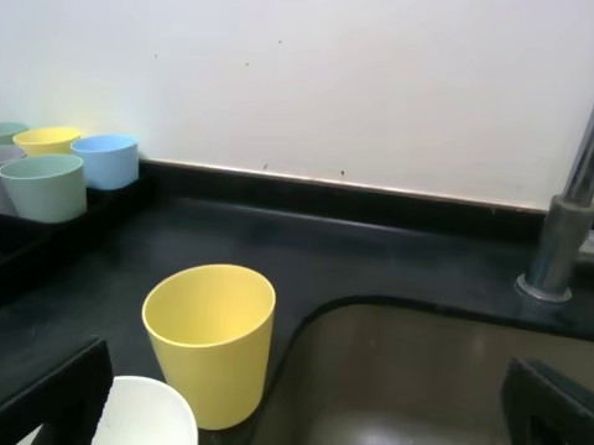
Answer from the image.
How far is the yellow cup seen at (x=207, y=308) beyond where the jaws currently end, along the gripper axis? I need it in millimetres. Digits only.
147
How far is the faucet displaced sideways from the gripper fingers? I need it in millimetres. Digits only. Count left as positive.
-229
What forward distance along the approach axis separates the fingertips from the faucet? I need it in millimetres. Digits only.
233
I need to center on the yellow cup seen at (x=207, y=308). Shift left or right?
left
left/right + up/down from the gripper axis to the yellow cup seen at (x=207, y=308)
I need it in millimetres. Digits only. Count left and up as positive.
(72, -110)
